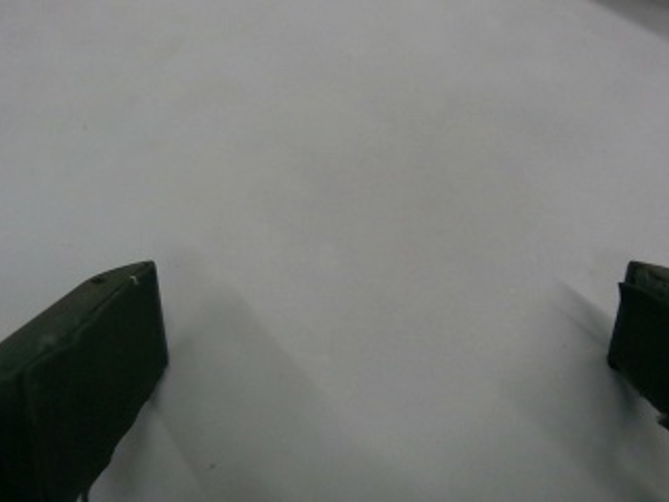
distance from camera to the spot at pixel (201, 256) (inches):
4
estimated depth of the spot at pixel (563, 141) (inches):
5
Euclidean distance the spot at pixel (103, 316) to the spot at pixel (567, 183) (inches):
4
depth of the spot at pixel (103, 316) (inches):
3
